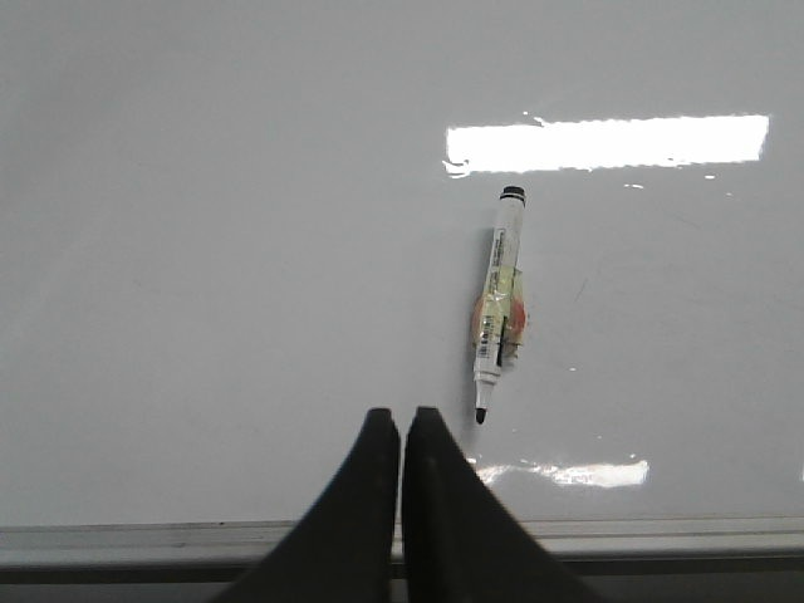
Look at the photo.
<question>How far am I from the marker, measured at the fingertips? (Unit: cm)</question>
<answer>23.2 centimeters.</answer>
